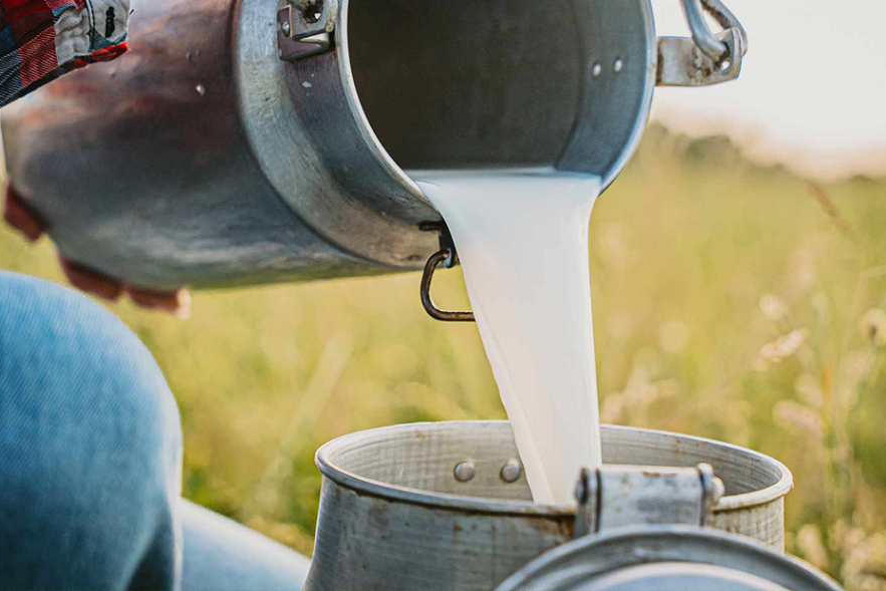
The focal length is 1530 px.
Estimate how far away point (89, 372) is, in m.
0.596
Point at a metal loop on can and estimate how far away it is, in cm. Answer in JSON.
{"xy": [430, 269], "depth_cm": 73.8}
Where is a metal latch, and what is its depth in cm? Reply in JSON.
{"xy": [645, 497], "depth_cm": 58.4}
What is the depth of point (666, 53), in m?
0.802
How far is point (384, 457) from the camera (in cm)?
74.5
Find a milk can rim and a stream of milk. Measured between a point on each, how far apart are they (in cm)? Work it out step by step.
Milk can rim: at (525, 507), depth ~ 58.8 cm
Stream of milk: at (531, 308), depth ~ 73.2 cm
Gap in the image plane ~ 7.5 cm
Depth gap = 73.2 - 58.8 = 14.4 cm
Distance = sqrt(gap in the image plane**2 + depth gap**2) = sqrt(7.5**2 + 14.4**2) = 16.2 cm
